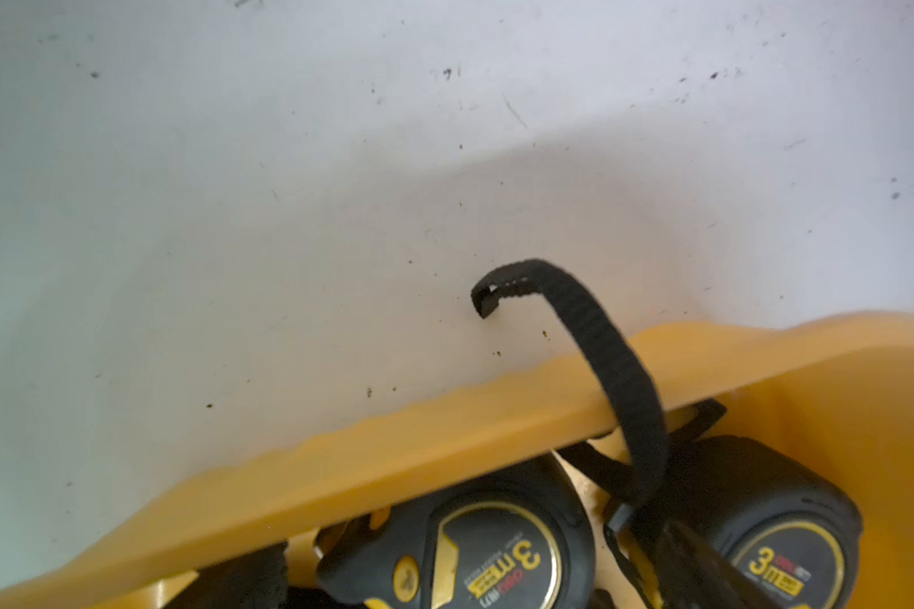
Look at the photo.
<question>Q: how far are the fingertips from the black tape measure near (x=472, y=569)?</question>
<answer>0.9 cm</answer>
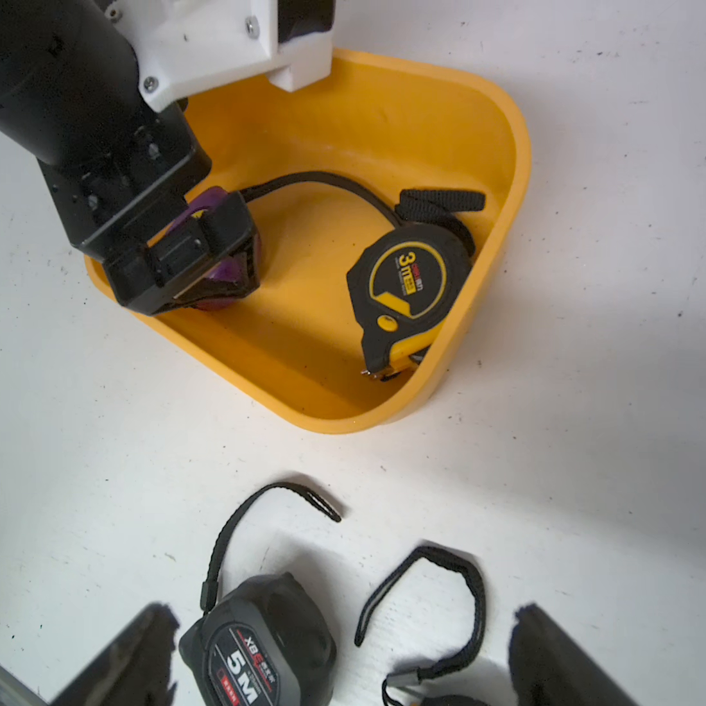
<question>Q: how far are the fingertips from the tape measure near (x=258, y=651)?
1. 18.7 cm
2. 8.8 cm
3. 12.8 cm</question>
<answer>3.</answer>
